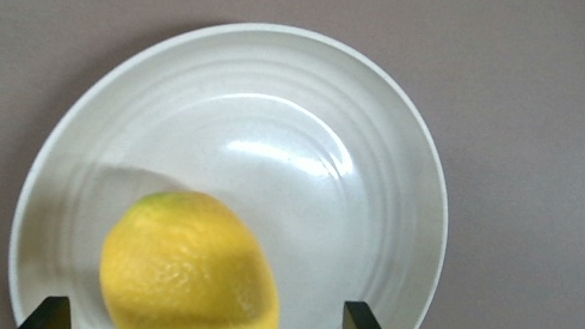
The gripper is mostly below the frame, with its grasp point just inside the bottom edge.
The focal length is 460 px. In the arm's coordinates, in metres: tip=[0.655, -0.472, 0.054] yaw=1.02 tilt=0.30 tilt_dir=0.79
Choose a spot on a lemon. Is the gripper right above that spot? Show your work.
Lemon: at (186, 276)
Spot straight below the gripper: (207, 322)
Offset right in the picture ≈ -0.007 m
Offset up in the picture ≈ 0.019 m
Picture right, in the arm's axes = (cos(yaw), sin(yaw)) = (cos(1.02), sin(1.02)) = (0.523, 0.852)
Picture up, in the arm's axes = (-sin(yaw), cos(yaw)) = (-0.852, 0.523)
Move = offset right × picture right + offset up × picture up = -0.007 × (0.523, 0.852) + 0.019 × (-0.852, 0.523) = (-0.020, 0.004) m
Goal = tip + move = (0.655, -0.472) + (-0.020, 0.004) = (0.635, -0.468) m
Length of the move = √((-0.020)² + 0.004²) = 0.02040 m
Lined up (within 0.02 m)? 0.02040 ≥ 0.02, so no
